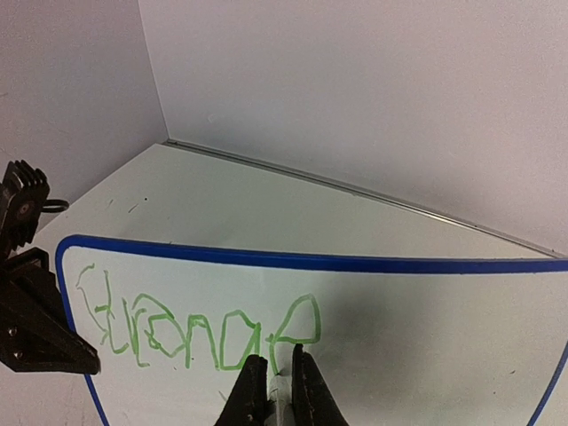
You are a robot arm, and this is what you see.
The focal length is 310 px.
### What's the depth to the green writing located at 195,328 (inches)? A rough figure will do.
5 in

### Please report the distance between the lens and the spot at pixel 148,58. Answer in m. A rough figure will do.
0.58 m

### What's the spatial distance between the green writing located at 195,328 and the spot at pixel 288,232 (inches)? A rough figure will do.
12 in

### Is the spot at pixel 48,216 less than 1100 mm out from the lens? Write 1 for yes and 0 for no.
1

